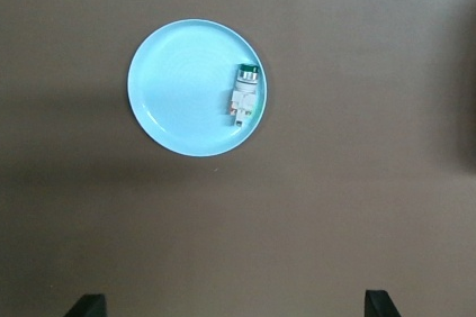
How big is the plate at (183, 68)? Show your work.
Physical size ≈ 18.5 cm
Edges: (128, 87), (266, 87)
Apparent size = 266 − 128 = 138 px
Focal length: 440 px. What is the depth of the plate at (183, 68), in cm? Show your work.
Distance = focal length × physical size ÷ apparent size = 440 × 18.5 ÷ 138 = 59.0 cm
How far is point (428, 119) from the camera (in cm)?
60.4
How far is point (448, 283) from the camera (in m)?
0.68
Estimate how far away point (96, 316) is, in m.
0.14
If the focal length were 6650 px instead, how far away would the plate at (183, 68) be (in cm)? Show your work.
Distance = focal length × physical size ÷ apparent size = 6650 × 18.5 ÷ 138 = 891.5 cm
